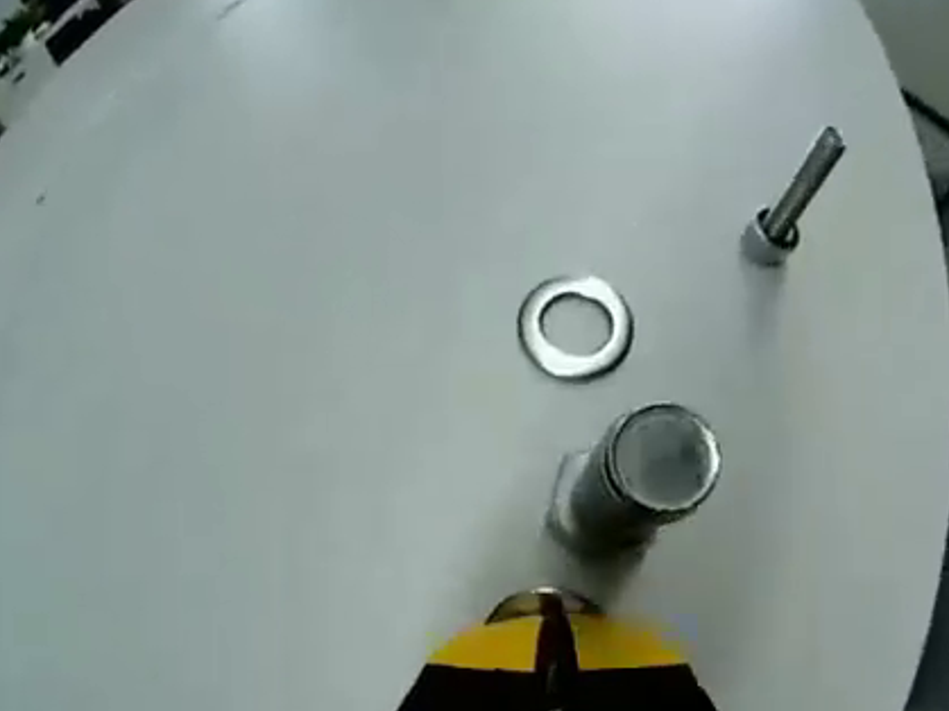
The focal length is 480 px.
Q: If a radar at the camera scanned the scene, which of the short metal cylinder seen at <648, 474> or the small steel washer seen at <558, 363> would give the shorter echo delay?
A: the short metal cylinder
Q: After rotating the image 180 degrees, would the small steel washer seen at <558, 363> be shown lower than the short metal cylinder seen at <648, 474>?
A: yes
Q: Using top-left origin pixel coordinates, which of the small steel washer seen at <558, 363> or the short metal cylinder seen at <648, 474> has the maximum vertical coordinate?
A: the short metal cylinder
